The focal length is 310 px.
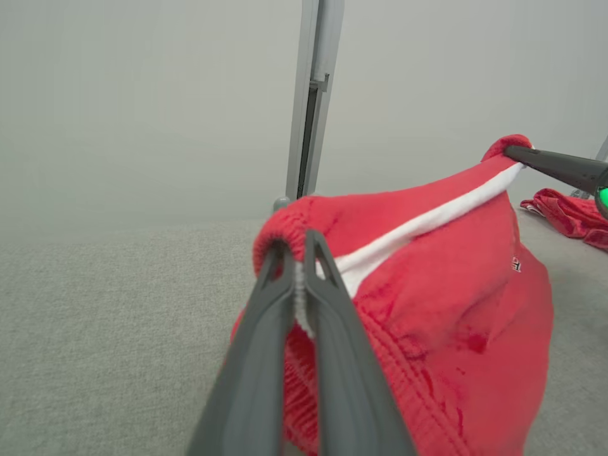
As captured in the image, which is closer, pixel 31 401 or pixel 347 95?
pixel 31 401

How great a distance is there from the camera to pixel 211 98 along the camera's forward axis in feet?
1.933

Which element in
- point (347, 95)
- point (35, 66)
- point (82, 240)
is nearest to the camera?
point (82, 240)

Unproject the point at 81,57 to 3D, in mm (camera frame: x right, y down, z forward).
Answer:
(-365, -279, 501)

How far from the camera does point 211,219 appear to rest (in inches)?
27.80

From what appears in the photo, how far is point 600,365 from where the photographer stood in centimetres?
21.1

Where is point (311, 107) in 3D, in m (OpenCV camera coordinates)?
(0.016, -0.262, 0.679)

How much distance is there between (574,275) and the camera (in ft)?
1.025

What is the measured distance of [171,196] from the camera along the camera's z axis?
65.8 cm

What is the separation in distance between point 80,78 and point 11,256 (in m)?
0.382

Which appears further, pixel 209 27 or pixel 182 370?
pixel 209 27

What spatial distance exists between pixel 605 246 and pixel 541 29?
636 millimetres

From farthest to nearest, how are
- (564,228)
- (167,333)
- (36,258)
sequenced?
(564,228) → (36,258) → (167,333)

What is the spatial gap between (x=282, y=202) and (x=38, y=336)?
55.5 centimetres

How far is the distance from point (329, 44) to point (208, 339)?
23.69 inches

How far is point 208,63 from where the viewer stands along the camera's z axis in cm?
56.0

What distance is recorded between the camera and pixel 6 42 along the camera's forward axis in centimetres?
46.1

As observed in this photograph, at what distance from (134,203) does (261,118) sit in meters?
0.319

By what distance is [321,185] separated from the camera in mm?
768

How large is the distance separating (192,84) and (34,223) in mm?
417

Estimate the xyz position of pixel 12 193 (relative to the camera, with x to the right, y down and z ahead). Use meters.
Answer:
(-0.547, -0.065, 0.561)

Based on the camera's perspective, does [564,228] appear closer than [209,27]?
Yes

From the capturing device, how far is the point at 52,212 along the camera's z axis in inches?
23.58
